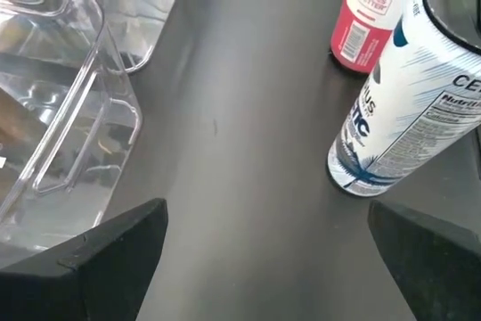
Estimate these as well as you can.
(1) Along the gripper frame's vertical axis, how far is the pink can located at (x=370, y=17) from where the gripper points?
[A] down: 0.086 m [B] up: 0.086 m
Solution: B
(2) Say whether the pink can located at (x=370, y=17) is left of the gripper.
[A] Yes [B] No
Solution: B
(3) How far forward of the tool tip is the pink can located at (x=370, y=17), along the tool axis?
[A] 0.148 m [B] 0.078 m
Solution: A
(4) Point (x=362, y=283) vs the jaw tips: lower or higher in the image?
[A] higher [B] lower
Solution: B
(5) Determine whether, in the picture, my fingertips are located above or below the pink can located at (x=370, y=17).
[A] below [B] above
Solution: A
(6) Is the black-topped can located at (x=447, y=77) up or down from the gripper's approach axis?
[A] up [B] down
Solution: A
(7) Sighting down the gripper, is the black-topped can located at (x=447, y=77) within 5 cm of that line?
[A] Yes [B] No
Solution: B
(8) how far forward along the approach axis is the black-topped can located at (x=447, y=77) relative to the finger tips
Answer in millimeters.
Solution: 14 mm.
